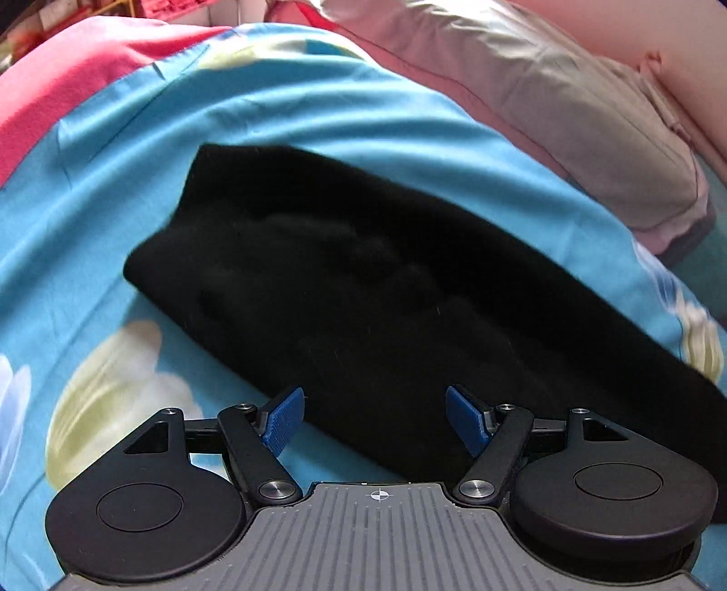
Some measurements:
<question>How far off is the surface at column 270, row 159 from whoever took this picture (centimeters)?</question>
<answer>20 centimeters.</answer>
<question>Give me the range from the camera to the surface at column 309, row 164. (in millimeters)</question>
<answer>206 millimeters.</answer>
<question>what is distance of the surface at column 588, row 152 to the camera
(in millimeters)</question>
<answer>560 millimeters.</answer>
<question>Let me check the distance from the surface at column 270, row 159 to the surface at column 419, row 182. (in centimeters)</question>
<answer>11 centimeters.</answer>
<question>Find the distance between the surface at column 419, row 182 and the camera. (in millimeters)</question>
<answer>243 millimeters.</answer>
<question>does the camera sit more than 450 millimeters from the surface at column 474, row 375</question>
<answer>No.</answer>
